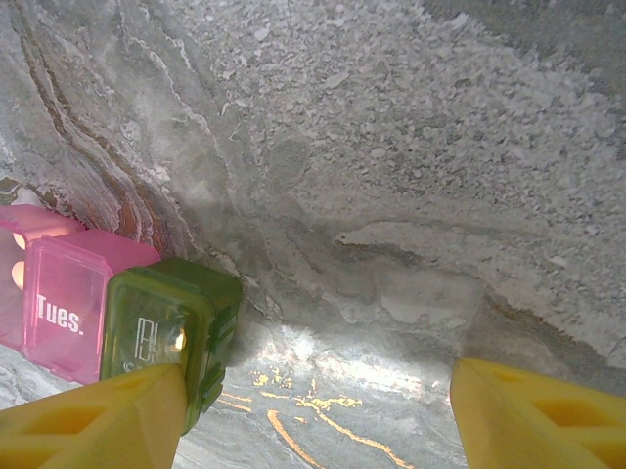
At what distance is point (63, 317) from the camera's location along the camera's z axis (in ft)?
0.341

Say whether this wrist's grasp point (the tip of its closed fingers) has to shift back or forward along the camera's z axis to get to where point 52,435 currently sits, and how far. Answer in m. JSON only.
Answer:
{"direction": "back", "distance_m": 0.032}

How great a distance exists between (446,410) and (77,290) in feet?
0.339

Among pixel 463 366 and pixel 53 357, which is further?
pixel 53 357

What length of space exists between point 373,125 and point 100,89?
0.083 m

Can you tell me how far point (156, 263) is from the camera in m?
0.103

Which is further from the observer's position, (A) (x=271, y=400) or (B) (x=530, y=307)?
(A) (x=271, y=400)

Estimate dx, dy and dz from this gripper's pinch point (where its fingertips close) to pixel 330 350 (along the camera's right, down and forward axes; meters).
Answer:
(0.003, -0.003, 0.015)

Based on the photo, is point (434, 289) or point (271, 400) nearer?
point (434, 289)

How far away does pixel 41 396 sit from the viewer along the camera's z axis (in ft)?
0.487

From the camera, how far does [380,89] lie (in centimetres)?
9.1

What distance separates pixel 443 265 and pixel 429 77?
0.045m

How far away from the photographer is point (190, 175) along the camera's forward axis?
110mm

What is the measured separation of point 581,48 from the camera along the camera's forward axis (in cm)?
7.8

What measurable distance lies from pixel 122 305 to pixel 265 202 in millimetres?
45

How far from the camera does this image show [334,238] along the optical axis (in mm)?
101

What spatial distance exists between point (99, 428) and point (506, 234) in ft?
0.297

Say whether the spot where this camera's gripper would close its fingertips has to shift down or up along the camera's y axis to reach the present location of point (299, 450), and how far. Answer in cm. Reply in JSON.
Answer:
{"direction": "down", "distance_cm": 3.2}

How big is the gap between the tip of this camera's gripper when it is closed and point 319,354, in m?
0.016

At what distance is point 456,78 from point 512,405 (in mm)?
68

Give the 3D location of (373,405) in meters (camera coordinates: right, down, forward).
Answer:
(0.017, 0.048, 0.107)

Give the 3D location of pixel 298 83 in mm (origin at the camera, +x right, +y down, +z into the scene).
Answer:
(-4, -38, 96)

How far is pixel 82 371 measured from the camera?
106 mm

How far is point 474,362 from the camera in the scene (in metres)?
0.087

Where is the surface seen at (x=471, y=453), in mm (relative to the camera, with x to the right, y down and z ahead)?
(35, 49, 84)
